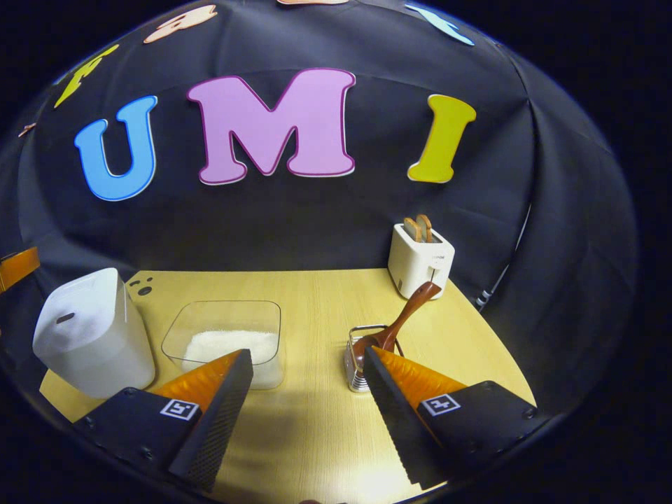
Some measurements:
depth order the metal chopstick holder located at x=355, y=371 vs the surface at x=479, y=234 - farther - the surface at x=479, y=234
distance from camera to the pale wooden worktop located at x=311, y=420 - 0.257m
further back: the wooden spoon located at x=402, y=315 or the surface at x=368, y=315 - the surface at x=368, y=315
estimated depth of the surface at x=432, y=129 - 0.465m
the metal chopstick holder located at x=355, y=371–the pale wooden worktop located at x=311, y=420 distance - 0.120m
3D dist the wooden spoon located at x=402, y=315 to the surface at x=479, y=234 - 0.577m
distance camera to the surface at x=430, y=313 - 0.527m
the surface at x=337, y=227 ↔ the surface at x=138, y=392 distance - 0.595m
